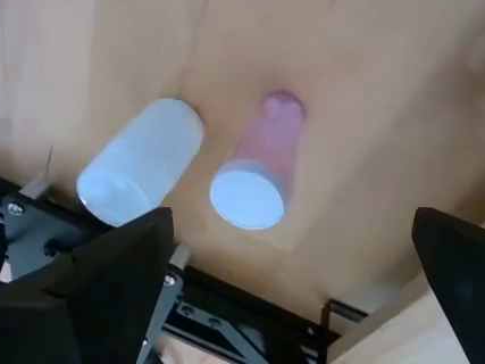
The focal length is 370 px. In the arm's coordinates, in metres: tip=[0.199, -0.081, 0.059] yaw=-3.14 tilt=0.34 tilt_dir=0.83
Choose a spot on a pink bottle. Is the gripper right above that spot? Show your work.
Pink bottle: at (260, 168)
Where the gripper would land: (302, 182)
Gap right in the picture ≈ -0.014 m
Gap up in the picture ≈ 0.008 m
Picture right, in the arm's axes = (cos(yaw), sin(yaw)) = (cos(-3.14), sin(-3.14)) = (-1.000, -0.002)
Picture up, in the arm's axes = (-sin(yaw), cos(yaw)) = (0.002, -1.000)
Move = gap right · picture right + gap up · picture up = -0.014 · (-1.000, -0.002) + 0.008 · (0.002, -1.000) = (0.014, -0.008) m
Goal = tip + move = (0.199, -0.081) + (0.014, -0.008) = (0.213, -0.089) m
Distance to move = √(0.014² + (-0.008)²) = 0.016 m
Lined up (within 0.02 m)? 0.016 < 0.02, so yes
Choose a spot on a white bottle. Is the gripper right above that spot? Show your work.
White bottle: at (142, 168)
Where the gripper would land: (302, 182)
Gap right in the picture ≈ -0.064 m
Gap up in the picture ≈ -0.007 m (measured parallel to the ground, though from here the point appears above the landing spot)
Picture right, in the arm's axes = (cos(yaw), sin(yaw)) = (cos(-3.14), sin(-3.14)) = (-1.000, -0.002)
Picture up, in the arm's axes = (-sin(yaw), cos(yaw)) = (0.002, -1.000)
Move = gap right · picture right + gap up · picture up = -0.064 · (-1.000, -0.002) + (-0.007) · (0.002, -1.000) = (0.064, 0.007) m
Goal = tip + move = (0.199, -0.081) + (0.064, 0.007) = (0.263, -0.074) m
Distance to move = √(0.064² + 0.007²) = 0.064 m
Lined up (within 0.02 m)? 0.064 ≥ 0.02, so no
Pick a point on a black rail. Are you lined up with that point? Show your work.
Black rail: at (244, 295)
Where the gripper would land: (302, 182)
Gap right in the picture ≈ -0.041 m
Gap up in the picture ≈ -0.153 m
Picture right, in the arm's axes = (cos(yaw), sin(yaw)) = (cos(-3.14), sin(-3.14)) = (-1.000, -0.002)
Picture up, in the arm's axes = (-sin(yaw), cos(yaw)) = (0.002, -1.000)
Move = gap right · picture right + gap up · picture up = -0.041 · (-1.000, -0.002) + (-0.153) · (0.002, -1.000) = (0.041, 0.153) m
Goal = tip + move = (0.199, -0.081) + (0.041, 0.153) = (0.240, 0.072) m
Distance to move = √(0.041² + 0.153²) = 0.158 m
Lined up (within 0.02 m)? 0.158 ≥ 0.02, so no
